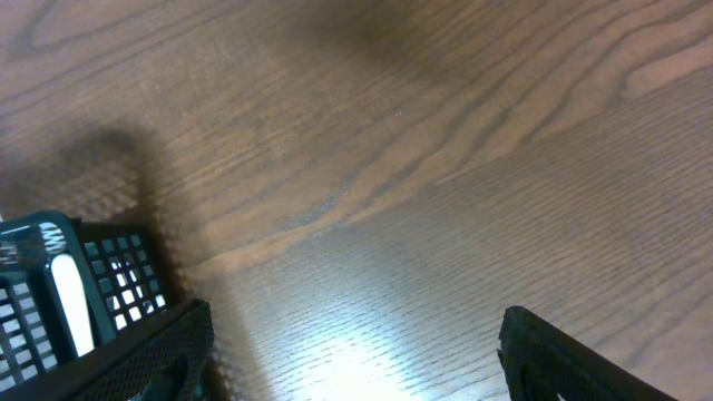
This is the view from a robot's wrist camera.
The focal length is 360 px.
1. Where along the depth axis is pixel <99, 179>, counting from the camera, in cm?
29.8 cm.
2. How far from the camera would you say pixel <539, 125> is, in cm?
26.2 cm.
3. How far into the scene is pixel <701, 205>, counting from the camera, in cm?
25.3 cm.
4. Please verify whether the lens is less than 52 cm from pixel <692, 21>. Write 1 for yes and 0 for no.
1
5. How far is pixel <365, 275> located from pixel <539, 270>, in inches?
5.1 in.
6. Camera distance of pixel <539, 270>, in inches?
10.4 in.
